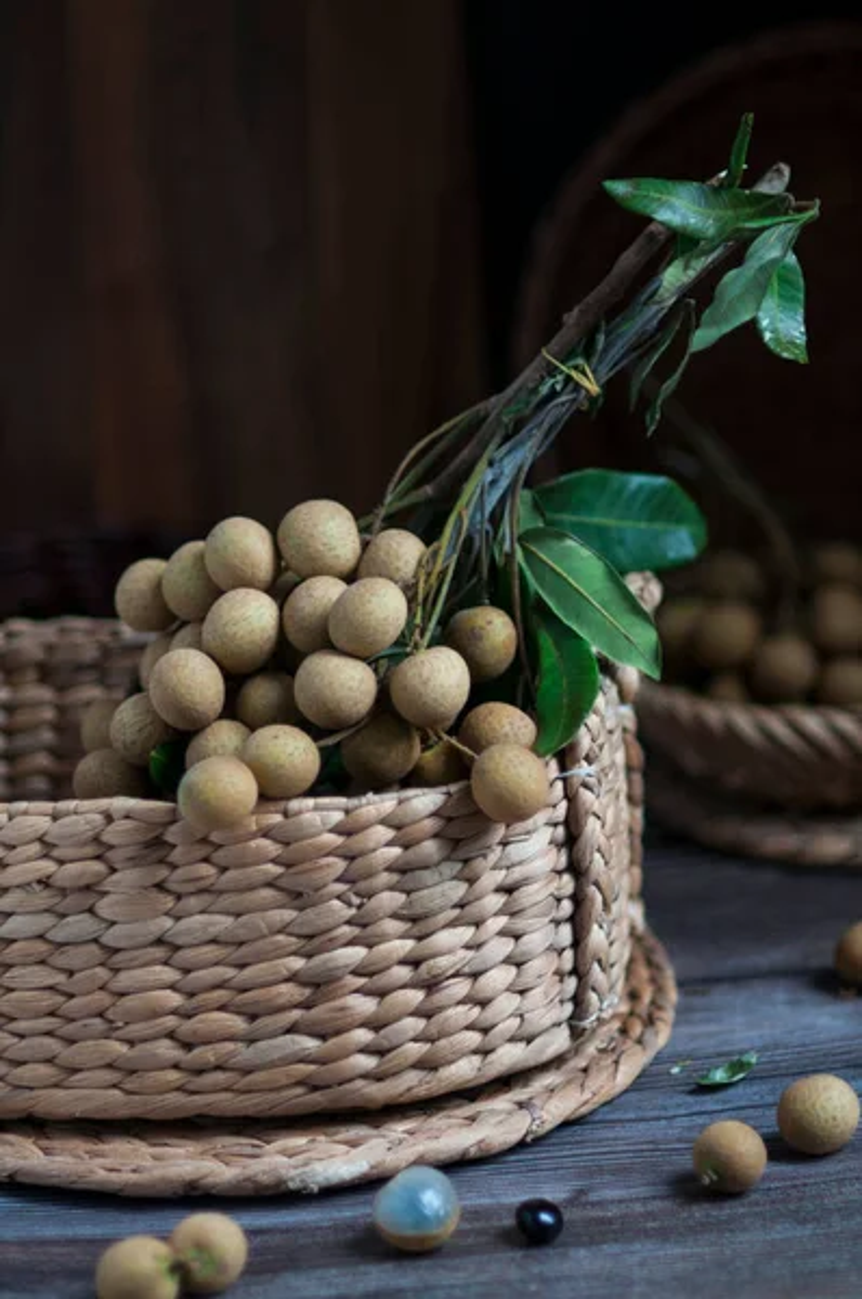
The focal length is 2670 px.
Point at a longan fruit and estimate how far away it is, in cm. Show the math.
Location: (319, 540)
Endpoints: (284, 518), (358, 561)
Size in pixels = √((358 − 284)² + (561 − 518)²) = 86 px
True size ≈ 2.7 cm
Distance = focal length × true size ÷ size in pixels = 2670 × 2.7 ÷ 86 = 83.8 cm
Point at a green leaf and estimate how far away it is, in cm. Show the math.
Location: (700, 206)
Endpoints: (607, 191), (782, 217)
Size in pixels = √((782 − 607)² + (217 − 191)²) = 177 px
True size ≈ 5.4 cm
Distance = focal length × true size ÷ size in pixels = 2670 × 5.4 ÷ 177 = 81.5 cm
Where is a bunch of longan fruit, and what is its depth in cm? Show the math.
Location: (308, 674)
Endpoints: (144, 661), (529, 717)
Size in pixels = √((529 − 144)² + (717 − 661)²) = 389 px
True size ≈ 12.0 cm
Distance = focal length × true size ÷ size in pixels = 2670 × 12.0 ÷ 389 = 82.4 cm
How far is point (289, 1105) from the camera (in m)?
0.809
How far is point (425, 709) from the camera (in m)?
0.799
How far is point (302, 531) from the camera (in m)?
0.834
